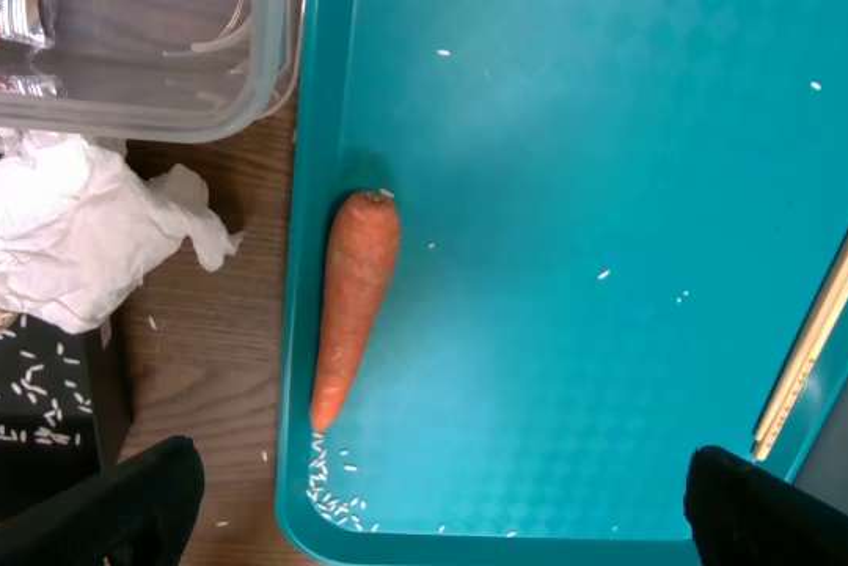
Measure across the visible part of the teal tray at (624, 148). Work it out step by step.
Real size: about 27.4 cm
Opposite edges: (288, 282), (822, 282)
Size in the image = 822 - 288 = 534 px
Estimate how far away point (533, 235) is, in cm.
24.3
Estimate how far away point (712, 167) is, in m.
0.238
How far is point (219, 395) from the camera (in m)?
0.265
